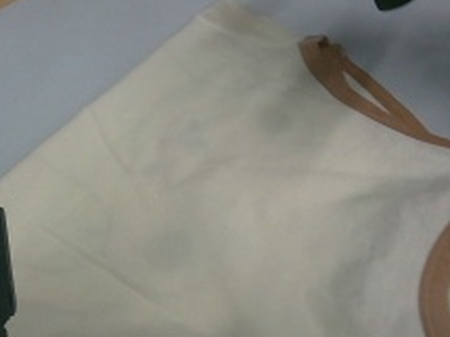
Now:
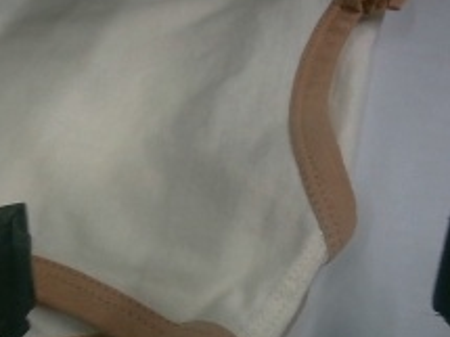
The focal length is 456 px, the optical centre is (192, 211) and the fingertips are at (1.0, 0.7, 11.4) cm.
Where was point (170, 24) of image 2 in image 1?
[327, 195]
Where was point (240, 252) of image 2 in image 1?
out of view
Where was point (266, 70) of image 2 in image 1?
[404, 259]
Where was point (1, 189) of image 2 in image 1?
[200, 306]
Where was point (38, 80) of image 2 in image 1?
[227, 218]
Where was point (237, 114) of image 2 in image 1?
[381, 292]
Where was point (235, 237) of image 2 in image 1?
out of view
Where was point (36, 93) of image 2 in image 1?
[226, 229]
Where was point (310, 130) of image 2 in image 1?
[438, 324]
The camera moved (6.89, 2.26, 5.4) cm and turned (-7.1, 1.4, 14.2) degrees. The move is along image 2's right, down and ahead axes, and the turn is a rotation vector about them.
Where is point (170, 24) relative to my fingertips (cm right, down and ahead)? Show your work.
Match in image 1: (327, 195)
Lens distortion: small
Corrected for the turn = (327, 195) rotated by (7.1, -1.4, -14.2) degrees = (302, 107)
Shift in x = 302 - 170 = 132 px
Pixels from centre = 302 - 192 = 110 px
Depth = (focal length × move right - pixels from centre × move ahead) / shift = (456 × 6.89 - 110 × 5.4) / 132 = (3141.84 - 594) / 132 = 2547.84 / 132 = 19.3 cm
Right of the camera = (x - centre x) × depth / focal length = (170 - 192) × 19.3 / 456 = -0.9 cm
Down from the camera = (y - centre y) × depth / focal length = (24 - 211) × 19.3 / 456 = -7.9 cm
Offset = (right, down, depth) - fingertips = (-0.9, -7.9, 19.3) - (1.0, 0.7, 11.4) = (-1.9, -8.6, 7.9) cm
Is that point where the fingertips would close? no
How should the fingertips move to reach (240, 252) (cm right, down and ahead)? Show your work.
Match in image 1: out of view, so can't triangulate
Depth by eye ≈ 13.5 cm
Right of the camera = (x - centre x) × depth / focal length = (240 - 192) × 13.5 / 456 = 1.4 cm
Down from the camera = (y - centre y) × depth / focal length = (252 - 211) × 13.5 / 456 = 1.2 cm
Offset = (right, down, depth) - fingertips = (1.4, 1.2, 13.5) - (1.0, 0.7, 11.4) = (0.4, 0.5, 2.1) cm
Is that point where the fingertips would close? no
